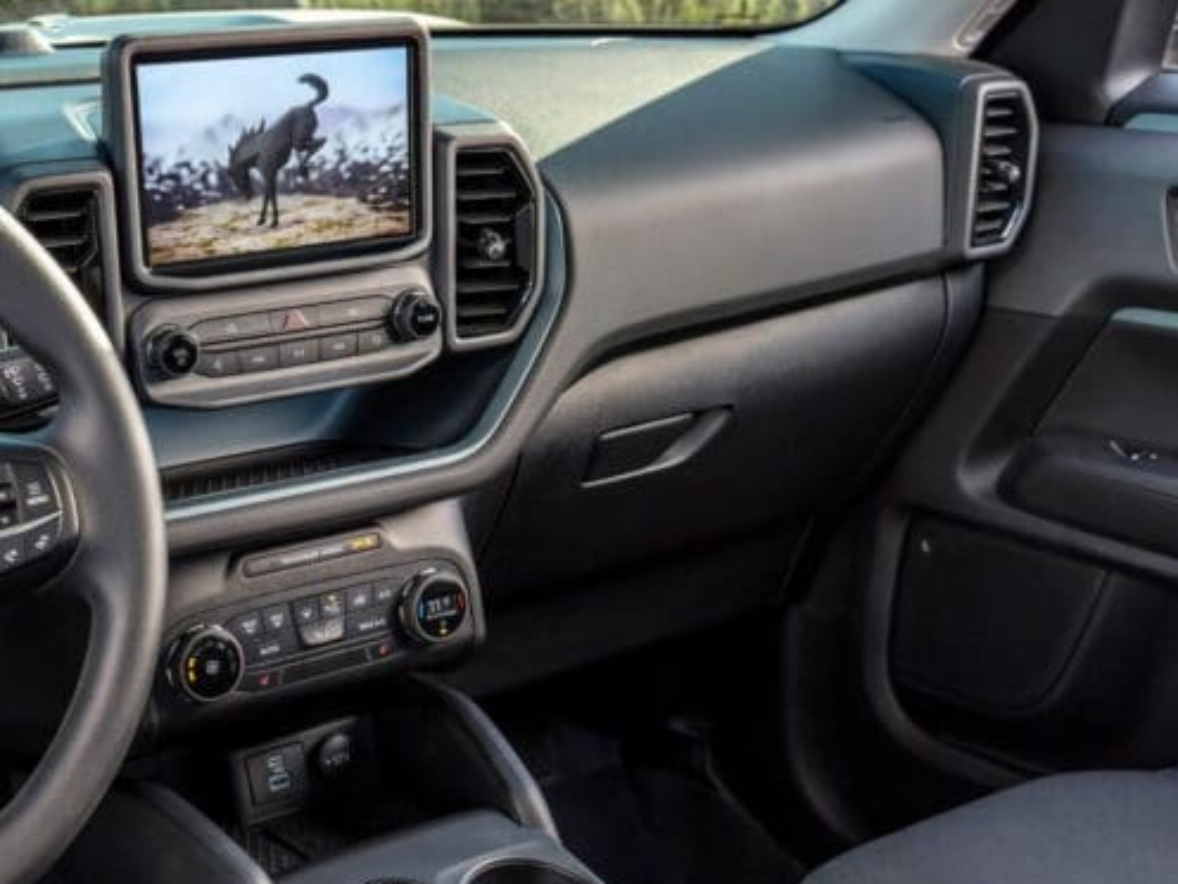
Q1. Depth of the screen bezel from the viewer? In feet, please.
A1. 5.0 feet

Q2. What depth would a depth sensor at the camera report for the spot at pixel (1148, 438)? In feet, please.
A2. 6.3 feet

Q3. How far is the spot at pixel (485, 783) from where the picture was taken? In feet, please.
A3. 5.7 feet

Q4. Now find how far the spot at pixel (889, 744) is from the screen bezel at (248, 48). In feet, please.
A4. 2.7 feet

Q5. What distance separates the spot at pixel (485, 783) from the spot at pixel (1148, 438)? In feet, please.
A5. 1.7 feet

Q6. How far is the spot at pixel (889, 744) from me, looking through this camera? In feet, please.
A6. 6.9 feet

